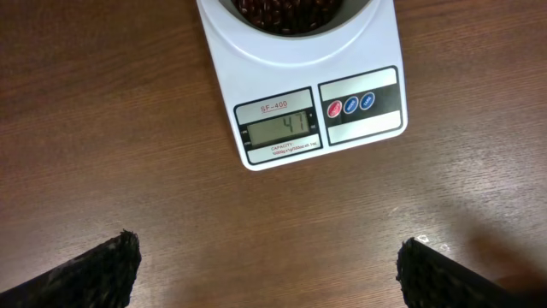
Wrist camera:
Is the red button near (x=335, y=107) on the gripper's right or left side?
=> right
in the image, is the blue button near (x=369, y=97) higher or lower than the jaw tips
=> higher
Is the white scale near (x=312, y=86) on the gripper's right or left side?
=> right
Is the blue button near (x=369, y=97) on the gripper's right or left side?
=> right
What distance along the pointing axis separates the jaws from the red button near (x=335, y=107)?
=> 16.2 centimetres
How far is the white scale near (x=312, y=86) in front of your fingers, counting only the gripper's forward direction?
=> 16.4 centimetres
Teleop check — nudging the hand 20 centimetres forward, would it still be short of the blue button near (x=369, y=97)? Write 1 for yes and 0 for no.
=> 0
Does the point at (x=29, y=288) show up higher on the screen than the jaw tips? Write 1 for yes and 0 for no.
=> 0
